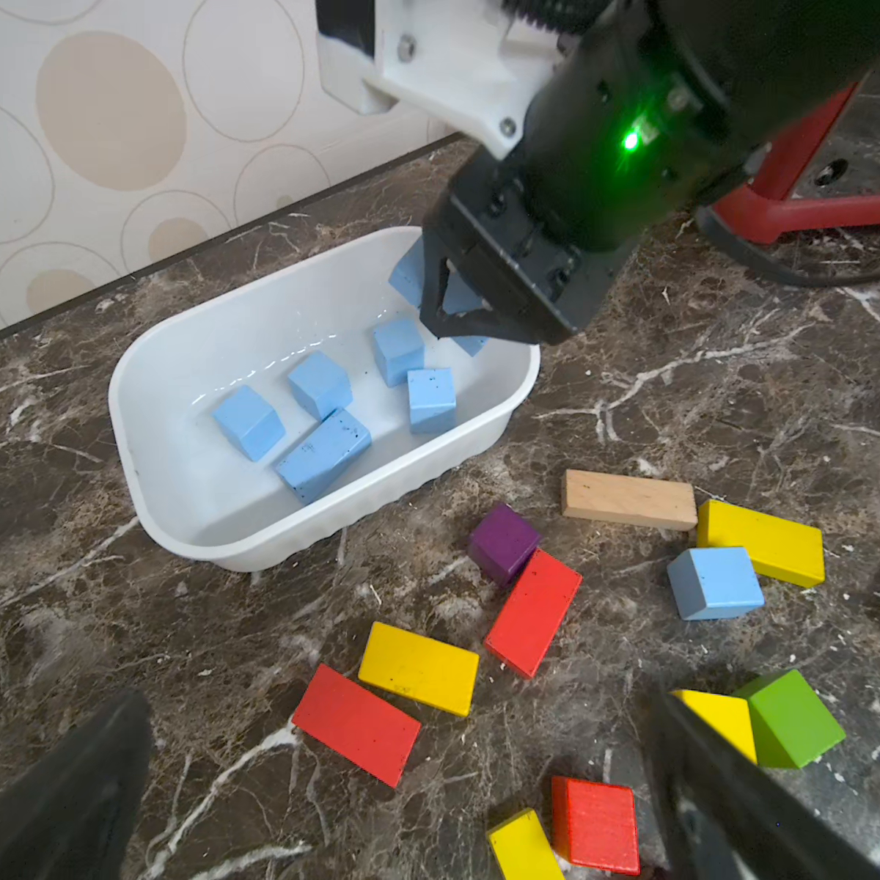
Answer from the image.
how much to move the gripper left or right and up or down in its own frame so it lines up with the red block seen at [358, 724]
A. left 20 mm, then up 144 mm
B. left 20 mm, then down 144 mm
B
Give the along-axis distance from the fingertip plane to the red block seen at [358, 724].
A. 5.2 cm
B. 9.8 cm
B
